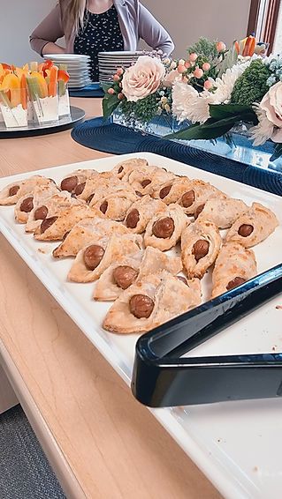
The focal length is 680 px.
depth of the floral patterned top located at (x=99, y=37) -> 8.2 ft.
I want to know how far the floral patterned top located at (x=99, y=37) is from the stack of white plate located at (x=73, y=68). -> 2.0 ft.
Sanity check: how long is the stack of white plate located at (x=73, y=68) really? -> 0.5 ft.
